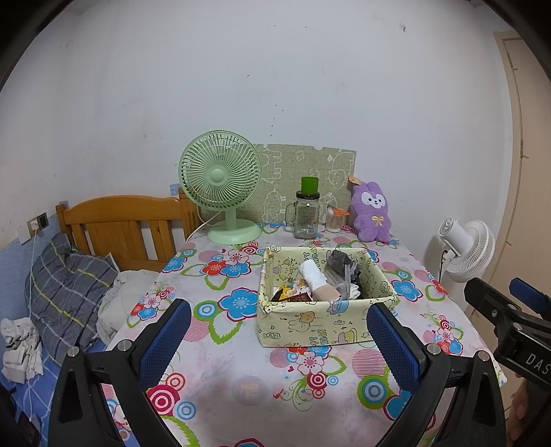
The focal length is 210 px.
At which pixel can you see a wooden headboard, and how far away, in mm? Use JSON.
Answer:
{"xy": [120, 224], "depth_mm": 740}

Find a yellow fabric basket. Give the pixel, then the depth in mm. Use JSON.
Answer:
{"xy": [310, 323], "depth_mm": 263}

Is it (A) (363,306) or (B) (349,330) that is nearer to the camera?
(A) (363,306)

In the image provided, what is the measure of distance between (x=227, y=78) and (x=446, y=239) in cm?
101.2

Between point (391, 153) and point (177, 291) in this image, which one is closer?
point (177, 291)

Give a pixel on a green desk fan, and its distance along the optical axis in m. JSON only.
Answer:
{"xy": [220, 185], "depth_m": 0.496}

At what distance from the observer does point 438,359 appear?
54mm

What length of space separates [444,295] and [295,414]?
1.420 ft

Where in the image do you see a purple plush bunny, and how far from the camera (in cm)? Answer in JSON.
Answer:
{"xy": [372, 213], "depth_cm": 63.2}

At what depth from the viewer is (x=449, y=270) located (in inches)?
26.15

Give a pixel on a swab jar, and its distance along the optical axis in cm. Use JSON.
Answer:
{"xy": [335, 220], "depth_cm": 68.9}

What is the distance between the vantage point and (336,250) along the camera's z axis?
36.7 centimetres

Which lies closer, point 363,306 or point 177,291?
point 363,306

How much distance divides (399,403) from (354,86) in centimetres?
85.4

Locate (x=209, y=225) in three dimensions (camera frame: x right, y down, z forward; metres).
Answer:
(-0.244, -0.052, 0.733)

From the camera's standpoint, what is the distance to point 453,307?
339 mm

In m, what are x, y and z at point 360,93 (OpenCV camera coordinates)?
(0.290, -0.516, 0.571)

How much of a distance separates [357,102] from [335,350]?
744 millimetres

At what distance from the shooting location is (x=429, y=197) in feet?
2.377

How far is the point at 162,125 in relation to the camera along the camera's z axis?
611mm

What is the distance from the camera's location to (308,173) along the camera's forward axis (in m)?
0.706

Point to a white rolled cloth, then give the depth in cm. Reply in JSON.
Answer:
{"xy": [311, 271], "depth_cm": 30.9}

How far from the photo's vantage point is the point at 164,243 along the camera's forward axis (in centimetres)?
78.1
